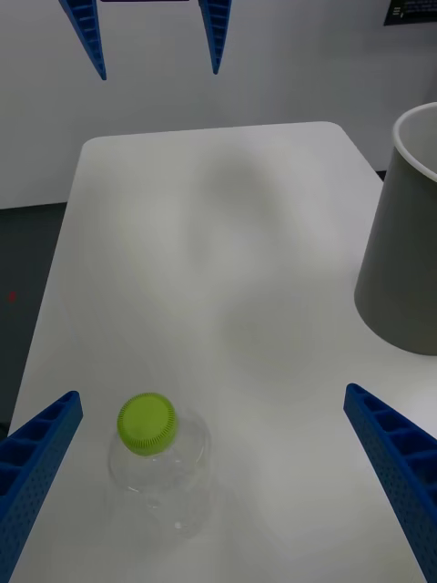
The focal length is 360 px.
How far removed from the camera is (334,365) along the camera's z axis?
434mm

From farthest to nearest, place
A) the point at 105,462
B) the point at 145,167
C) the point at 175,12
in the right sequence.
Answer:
1. the point at 175,12
2. the point at 145,167
3. the point at 105,462

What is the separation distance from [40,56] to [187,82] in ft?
1.875

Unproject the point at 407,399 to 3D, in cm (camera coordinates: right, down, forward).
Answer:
(22.0, 12.0, 40.4)

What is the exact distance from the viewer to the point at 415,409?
396 mm

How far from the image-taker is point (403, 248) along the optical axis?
1.166ft

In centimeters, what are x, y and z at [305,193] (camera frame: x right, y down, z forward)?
(17.1, -18.9, 67.1)

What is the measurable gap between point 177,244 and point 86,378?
25.6cm

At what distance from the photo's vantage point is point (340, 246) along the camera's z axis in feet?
1.883

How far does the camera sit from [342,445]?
37.2cm

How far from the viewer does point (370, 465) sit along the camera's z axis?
35.8cm

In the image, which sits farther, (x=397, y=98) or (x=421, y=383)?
(x=397, y=98)

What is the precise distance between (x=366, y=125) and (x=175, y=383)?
1878 millimetres

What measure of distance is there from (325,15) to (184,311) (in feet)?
5.039

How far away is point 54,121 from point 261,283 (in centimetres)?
146.4

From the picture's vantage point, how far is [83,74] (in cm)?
142.1

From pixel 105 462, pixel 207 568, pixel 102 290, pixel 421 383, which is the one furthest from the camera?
pixel 102 290

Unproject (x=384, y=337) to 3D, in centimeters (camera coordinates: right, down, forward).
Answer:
(21.6, 5.5, 45.2)

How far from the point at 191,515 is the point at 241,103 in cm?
167.8

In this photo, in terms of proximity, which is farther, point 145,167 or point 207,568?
point 145,167

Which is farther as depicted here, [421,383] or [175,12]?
[175,12]

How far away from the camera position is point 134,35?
4.441ft

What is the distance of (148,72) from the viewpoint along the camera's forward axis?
145.4 centimetres
